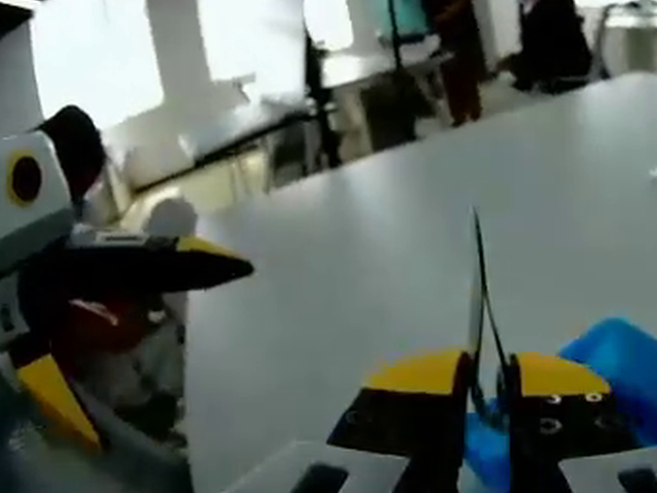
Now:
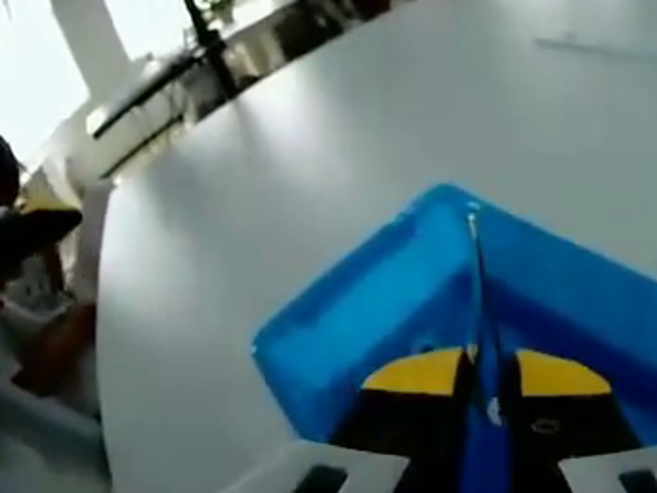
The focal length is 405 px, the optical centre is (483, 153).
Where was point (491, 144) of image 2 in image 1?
[616, 274]
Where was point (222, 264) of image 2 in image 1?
[350, 335]
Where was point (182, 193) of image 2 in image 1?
[291, 248]
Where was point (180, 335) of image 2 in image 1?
[299, 392]
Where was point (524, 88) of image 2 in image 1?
[641, 224]
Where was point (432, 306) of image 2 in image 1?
hidden
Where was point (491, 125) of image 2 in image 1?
[615, 255]
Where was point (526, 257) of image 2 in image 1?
out of view
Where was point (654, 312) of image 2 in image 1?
out of view
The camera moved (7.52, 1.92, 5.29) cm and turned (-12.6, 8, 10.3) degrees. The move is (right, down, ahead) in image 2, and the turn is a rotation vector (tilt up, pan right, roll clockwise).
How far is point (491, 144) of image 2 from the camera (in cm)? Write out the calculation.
In image 1: (616, 274)
Lens distortion: too large to triangulate
Depth by eye ≈ 31.6 cm
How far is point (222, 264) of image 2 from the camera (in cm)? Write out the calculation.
In image 1: (350, 335)
Lens distortion: too large to triangulate
Depth by eye ≈ 26.8 cm
